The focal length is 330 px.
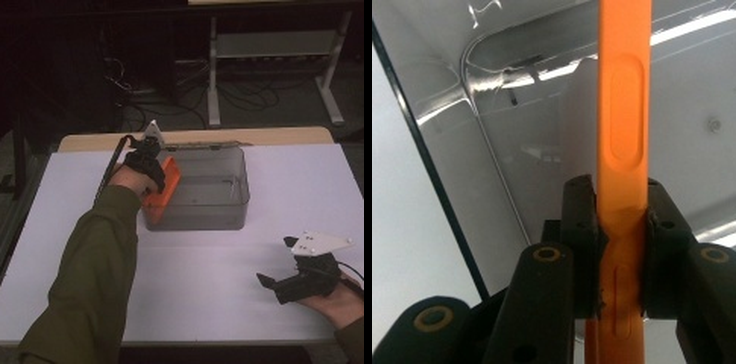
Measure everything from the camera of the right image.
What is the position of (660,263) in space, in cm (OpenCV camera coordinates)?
(2.6, 1.9, 7.7)

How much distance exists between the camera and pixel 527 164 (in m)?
0.17

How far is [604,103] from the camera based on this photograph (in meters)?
0.08

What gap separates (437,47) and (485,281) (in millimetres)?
117

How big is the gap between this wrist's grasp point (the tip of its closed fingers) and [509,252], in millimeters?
75

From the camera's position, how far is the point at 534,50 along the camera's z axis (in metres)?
0.17

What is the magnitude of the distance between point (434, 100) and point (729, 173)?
156 mm

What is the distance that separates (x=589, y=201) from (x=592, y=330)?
3.4 cm

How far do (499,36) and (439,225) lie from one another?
9.7 cm

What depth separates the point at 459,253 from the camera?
0.17 meters

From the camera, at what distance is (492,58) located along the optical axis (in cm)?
16.4

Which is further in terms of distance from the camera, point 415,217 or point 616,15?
point 415,217

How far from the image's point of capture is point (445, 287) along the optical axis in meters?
0.17

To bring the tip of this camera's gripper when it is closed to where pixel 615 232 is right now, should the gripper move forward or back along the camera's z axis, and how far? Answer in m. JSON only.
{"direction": "back", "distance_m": 0.029}

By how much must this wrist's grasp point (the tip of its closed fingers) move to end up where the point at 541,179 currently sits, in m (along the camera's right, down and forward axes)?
(-0.025, -0.009, 0.055)

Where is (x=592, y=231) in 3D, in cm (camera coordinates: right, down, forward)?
(0.9, 1.2, 7.7)

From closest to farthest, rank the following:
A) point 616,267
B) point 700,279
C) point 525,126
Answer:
point 700,279, point 616,267, point 525,126

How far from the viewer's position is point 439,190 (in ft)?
0.55

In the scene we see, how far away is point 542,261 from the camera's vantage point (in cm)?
7.0

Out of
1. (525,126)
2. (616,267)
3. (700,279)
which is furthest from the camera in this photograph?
(525,126)

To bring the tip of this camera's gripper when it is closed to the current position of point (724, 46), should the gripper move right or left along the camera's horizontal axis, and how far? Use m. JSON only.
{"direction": "right", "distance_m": 0.072}

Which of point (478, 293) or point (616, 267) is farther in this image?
point (478, 293)

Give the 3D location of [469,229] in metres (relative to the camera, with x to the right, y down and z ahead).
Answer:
(-0.041, 0.024, 0.168)

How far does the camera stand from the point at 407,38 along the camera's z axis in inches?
6.41

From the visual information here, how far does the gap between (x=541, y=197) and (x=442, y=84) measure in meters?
0.07

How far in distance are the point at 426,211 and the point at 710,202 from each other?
147mm

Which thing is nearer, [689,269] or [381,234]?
[689,269]
